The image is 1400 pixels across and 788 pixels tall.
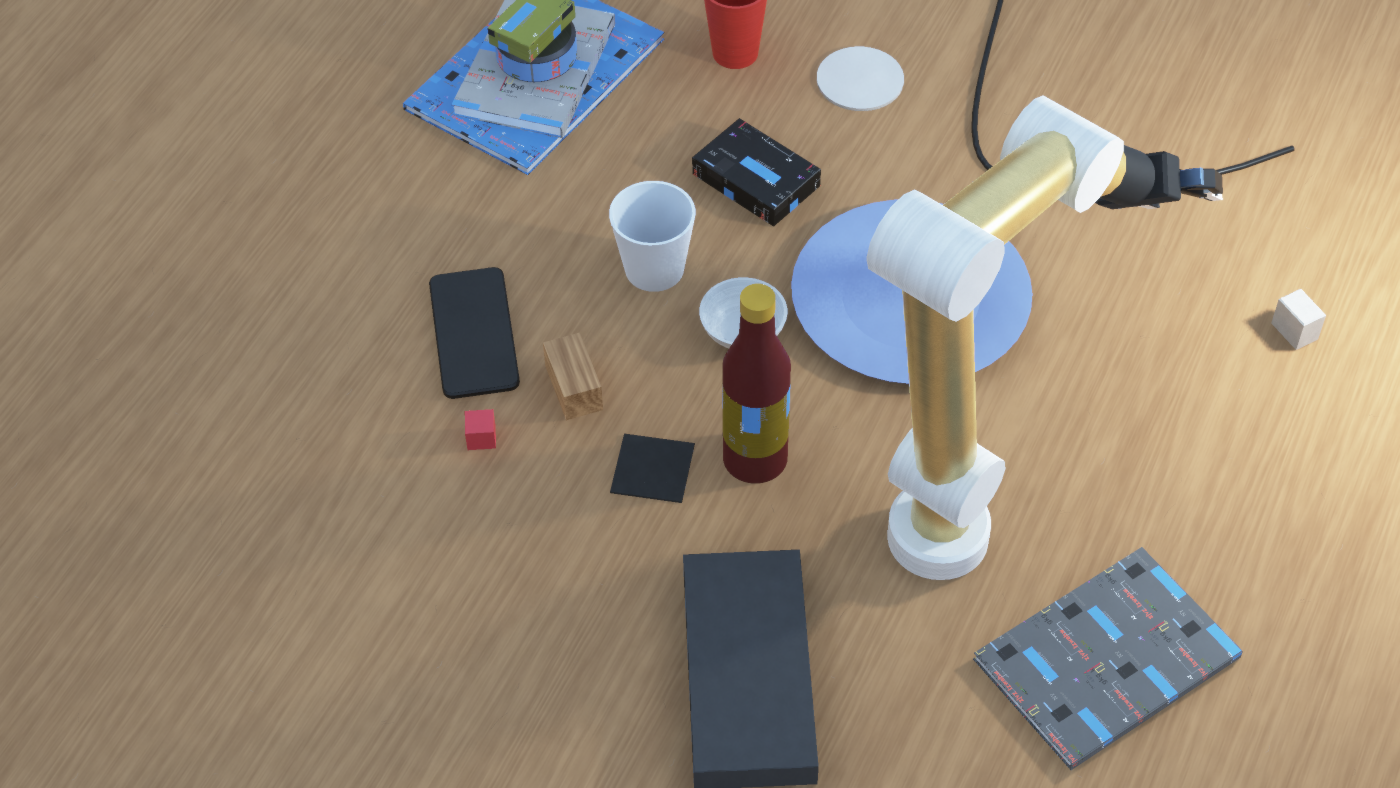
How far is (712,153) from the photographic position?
228.3cm

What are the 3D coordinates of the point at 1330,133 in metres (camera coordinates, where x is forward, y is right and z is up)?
(2.328, 0.650, 0.269)

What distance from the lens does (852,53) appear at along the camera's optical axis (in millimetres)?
2400

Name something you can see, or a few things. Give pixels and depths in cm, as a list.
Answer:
- tile (652, 468): 207.7 cm
- cube (480, 429): 207.6 cm

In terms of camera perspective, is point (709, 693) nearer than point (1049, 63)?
Yes

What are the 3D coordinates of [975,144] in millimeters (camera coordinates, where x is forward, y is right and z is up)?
(2316, 283, 256)

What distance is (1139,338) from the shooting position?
2167mm

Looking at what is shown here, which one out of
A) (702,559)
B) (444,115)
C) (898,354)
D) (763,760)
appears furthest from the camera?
(444,115)

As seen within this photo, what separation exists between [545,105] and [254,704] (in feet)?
2.37

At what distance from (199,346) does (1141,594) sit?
91.8 centimetres

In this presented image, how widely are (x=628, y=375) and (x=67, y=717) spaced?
59.8 cm

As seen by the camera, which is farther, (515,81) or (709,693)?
(515,81)

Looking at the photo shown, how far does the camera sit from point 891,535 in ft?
6.57

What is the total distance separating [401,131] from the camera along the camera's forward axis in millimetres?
2343

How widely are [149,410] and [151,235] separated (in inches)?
8.71

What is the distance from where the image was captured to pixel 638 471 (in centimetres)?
207.5

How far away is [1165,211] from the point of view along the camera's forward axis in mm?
2265

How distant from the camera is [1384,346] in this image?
84.96 inches
